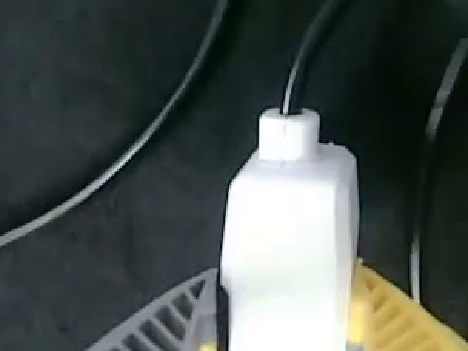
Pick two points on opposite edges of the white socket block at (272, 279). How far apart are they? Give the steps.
Actual span ≈ 2.1 cm
Edges: (221, 276), (350, 286)
Span in the image = √((350 - 221)² + (286 - 276)²) = 129 px
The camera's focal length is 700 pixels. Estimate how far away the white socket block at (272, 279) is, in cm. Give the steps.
Depth = focal length · actual span / span in the image = 700 · 2.1 / 129 = 11.4 cm
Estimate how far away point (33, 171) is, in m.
0.150
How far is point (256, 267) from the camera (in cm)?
11.1
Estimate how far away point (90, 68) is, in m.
0.141
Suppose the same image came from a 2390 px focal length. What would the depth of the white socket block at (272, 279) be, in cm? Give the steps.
Depth = focal length · actual span / span in the image = 2390 · 2.1 / 129 = 38.9 cm
